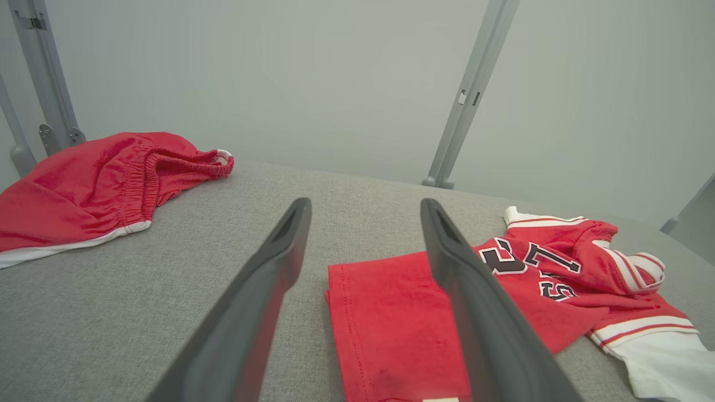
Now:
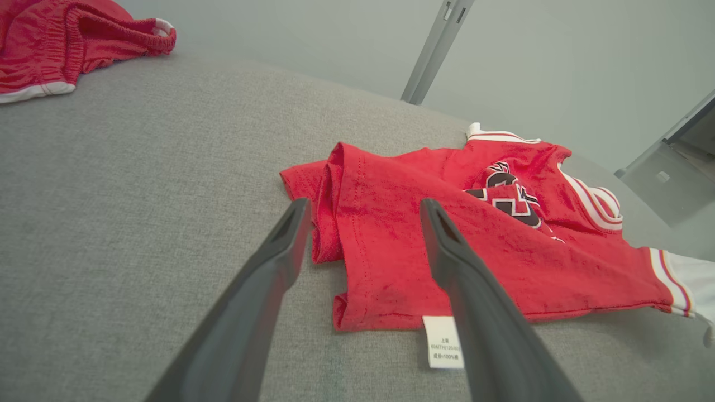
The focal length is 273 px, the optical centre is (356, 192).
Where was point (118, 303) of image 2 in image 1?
out of view
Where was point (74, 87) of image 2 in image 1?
[150, 222]
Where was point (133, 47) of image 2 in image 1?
[198, 176]
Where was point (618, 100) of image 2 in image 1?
[650, 151]
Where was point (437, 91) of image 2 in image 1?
[462, 165]
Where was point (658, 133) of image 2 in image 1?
[702, 177]
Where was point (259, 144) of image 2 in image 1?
[312, 264]
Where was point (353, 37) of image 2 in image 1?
[379, 128]
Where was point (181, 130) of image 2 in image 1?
[243, 257]
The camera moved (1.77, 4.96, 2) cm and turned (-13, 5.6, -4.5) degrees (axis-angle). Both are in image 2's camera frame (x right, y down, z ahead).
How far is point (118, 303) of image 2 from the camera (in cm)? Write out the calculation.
Match in image 1: out of view, so can't triangulate
Depth ≈ 14.5 cm
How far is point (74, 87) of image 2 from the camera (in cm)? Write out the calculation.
Match in image 1: (150, 222)
Lens distortion: too large to triangulate
Depth ≈ 23.6 cm
